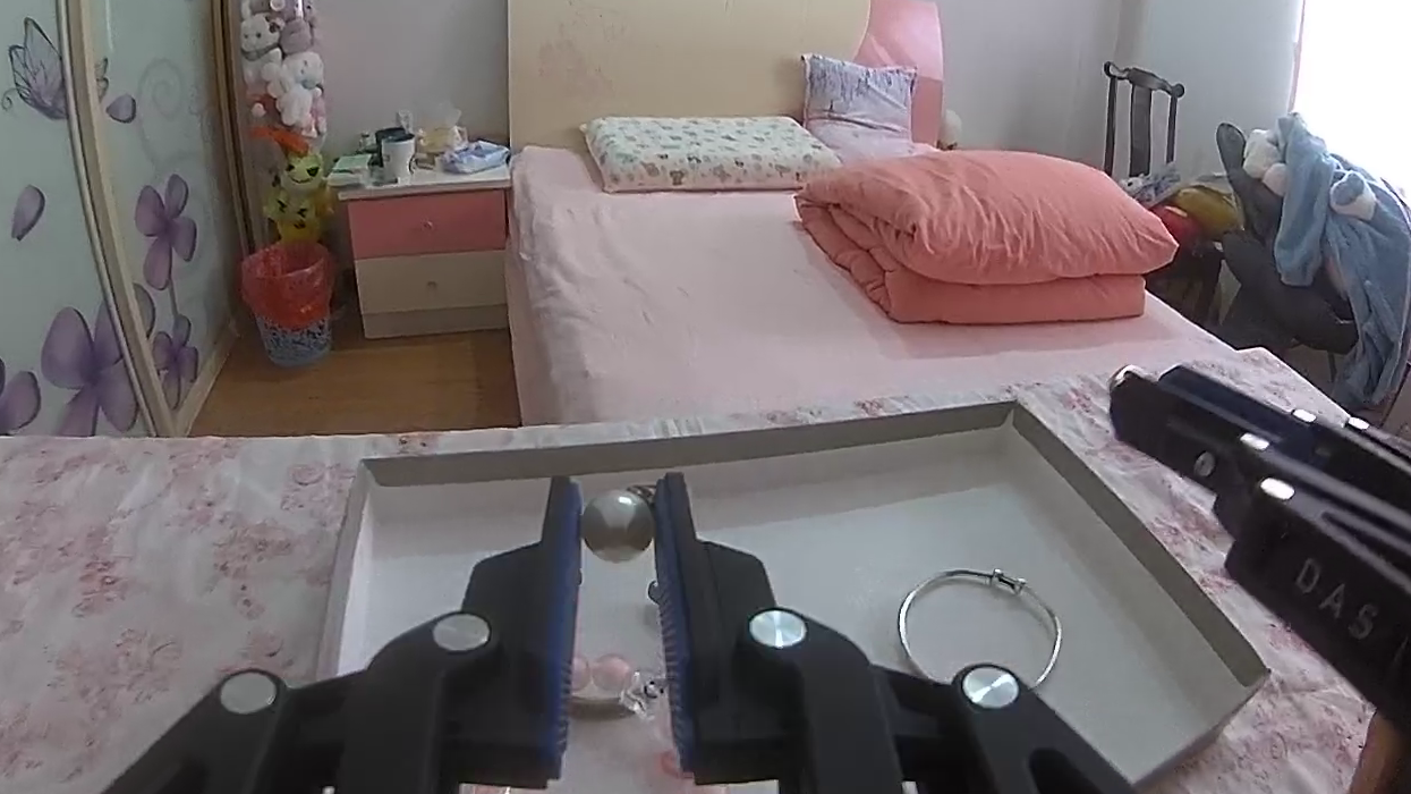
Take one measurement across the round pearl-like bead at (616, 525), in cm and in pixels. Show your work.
Physical size: about 1.4 cm
Endpoints: (615, 490), (619, 562)
Size in pixels = sqrt((619 - 615)^2 + (562 - 490)^2) = 72 px
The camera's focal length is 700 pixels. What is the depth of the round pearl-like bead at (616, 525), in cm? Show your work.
Depth = focal length * physical size / size in pixels = 700 * 1.4 / 72 = 13.6 cm
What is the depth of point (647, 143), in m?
1.808
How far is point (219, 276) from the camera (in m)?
1.834
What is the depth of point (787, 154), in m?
1.806
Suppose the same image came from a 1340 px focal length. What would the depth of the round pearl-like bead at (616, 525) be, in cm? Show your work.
Depth = focal length * physical size / size in pixels = 1340 * 1.4 / 72 = 26.1 cm
